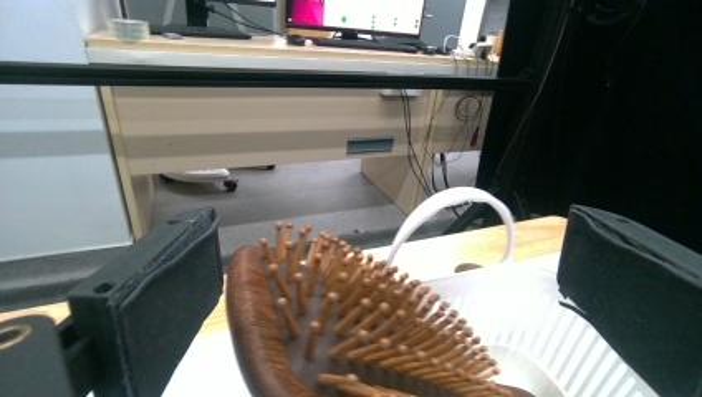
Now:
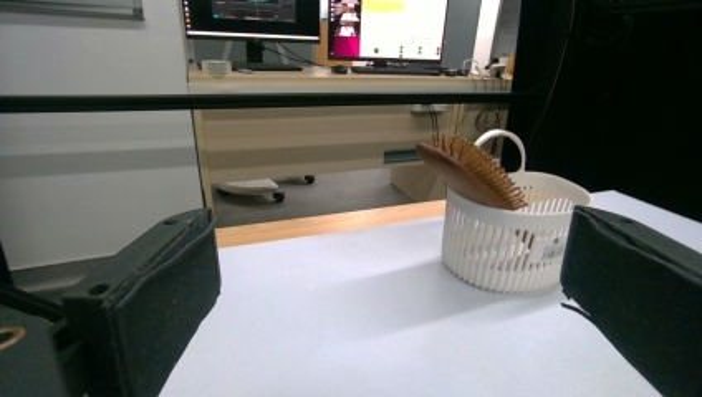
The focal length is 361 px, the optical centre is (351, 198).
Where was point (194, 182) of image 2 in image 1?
[107, 174]
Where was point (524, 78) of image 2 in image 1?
[512, 62]
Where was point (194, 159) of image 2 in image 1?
[105, 146]
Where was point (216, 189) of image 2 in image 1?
[158, 175]
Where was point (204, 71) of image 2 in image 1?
[110, 34]
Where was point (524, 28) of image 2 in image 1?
[516, 0]
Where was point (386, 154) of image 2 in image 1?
[350, 144]
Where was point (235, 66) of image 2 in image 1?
[160, 29]
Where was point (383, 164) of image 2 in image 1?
[346, 155]
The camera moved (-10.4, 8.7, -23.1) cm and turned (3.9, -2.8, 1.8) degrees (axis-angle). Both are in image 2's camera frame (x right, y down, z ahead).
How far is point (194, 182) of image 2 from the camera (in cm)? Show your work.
Match in image 1: (107, 174)
Lens distortion: small
With the camera's turn undone = (107, 174) rotated by (-3.9, 2.8, -1.8) degrees = (132, 206)
Shift in x = 132 − 194 = -62 px
Pixels from centre = 132 − 351 = -219 px
Depth = (focal length × move right − pixels from centre × move ahead) ÷ shift = (361 × (-10.4) − (-219) × (-23.1)) ÷ (-62) = (-3754.4 − 5058.9) ÷ (-62) = -8813.3 ÷ (-62) = 142.1 cm
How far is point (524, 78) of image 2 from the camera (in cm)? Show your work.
Match in image 1: (512, 62)
Lens distortion: small
With the camera's turn undone = (512, 62) rotated by (-3.9, 2.8, -1.8) degrees = (525, 81)
Shift in y = 81 − 78 = 3 px, too small to triangulate
Depth by eye ≈ 144.9 cm
